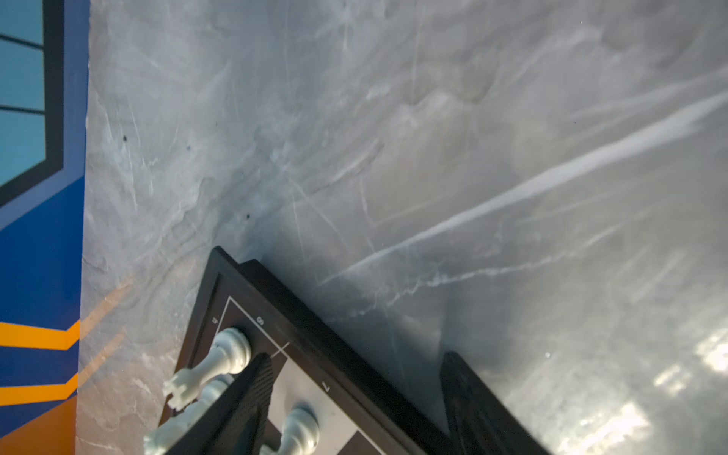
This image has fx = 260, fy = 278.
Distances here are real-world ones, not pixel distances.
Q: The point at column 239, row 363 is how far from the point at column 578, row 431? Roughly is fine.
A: 0.13 m
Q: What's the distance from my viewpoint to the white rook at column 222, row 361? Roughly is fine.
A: 0.11 m
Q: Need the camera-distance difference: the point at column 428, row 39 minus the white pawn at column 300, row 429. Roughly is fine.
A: -0.02 m
